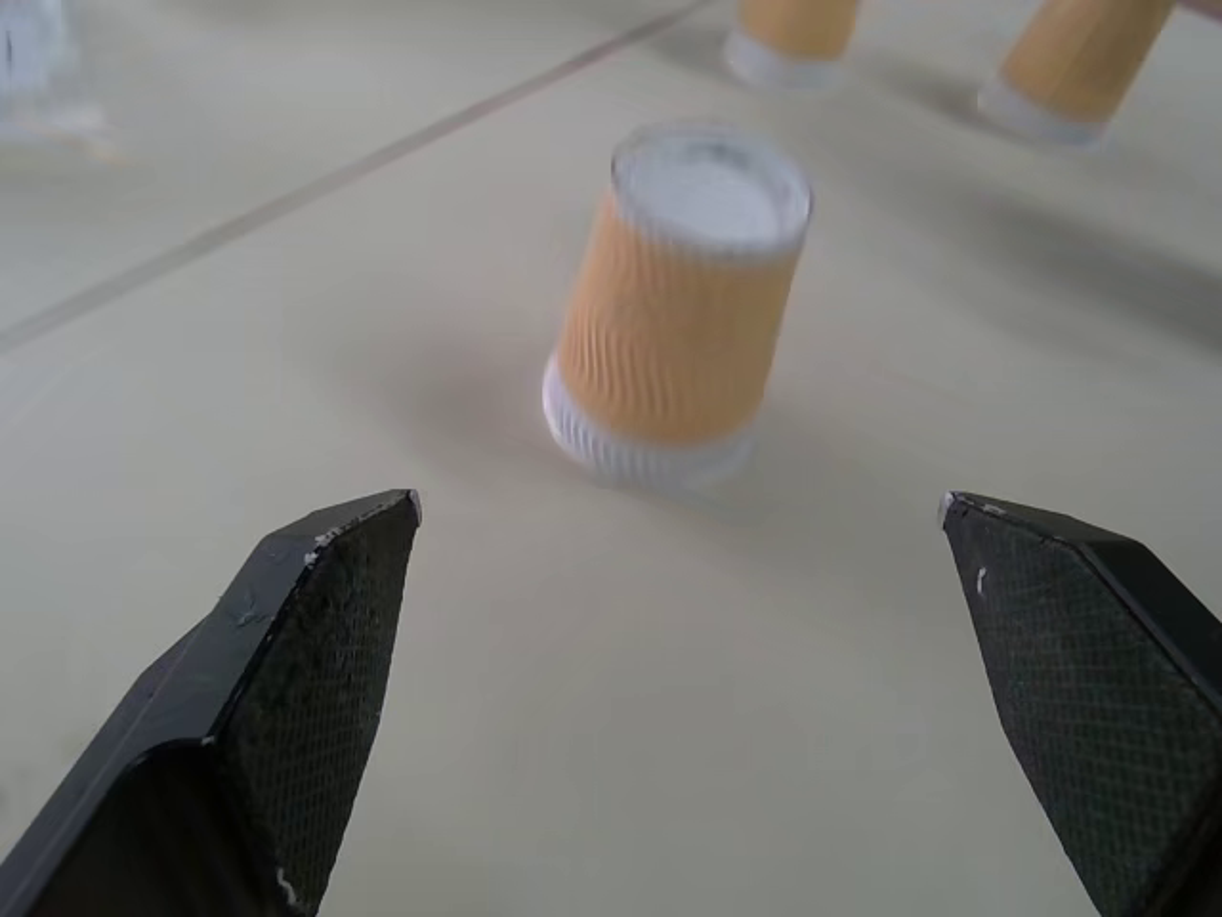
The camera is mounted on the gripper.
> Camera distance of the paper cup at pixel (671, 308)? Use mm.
about 197 millimeters
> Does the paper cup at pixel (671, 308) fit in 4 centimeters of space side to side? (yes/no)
no
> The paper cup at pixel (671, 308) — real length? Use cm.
about 10.5 centimeters
